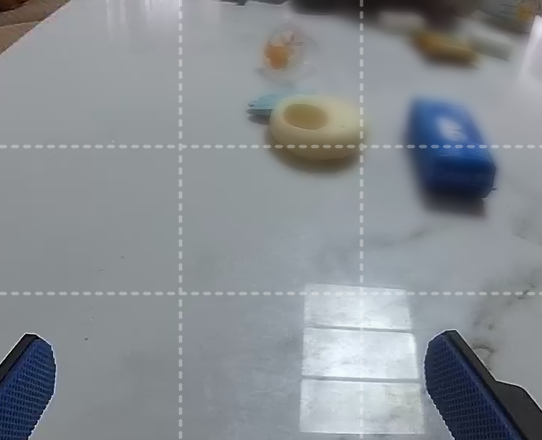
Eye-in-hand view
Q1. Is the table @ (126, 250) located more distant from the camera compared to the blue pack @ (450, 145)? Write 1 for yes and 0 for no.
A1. 0

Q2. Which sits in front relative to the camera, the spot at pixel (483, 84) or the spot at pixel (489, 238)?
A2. the spot at pixel (489, 238)

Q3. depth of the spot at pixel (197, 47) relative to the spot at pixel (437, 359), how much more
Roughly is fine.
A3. about 30 centimeters

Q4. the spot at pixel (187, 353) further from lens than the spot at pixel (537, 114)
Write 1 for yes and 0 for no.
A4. 0

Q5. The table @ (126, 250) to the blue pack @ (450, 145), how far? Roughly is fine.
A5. about 19 centimeters

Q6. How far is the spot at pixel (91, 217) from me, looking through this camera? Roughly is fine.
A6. about 23 centimeters

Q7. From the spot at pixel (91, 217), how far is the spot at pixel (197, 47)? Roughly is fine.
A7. about 24 centimeters

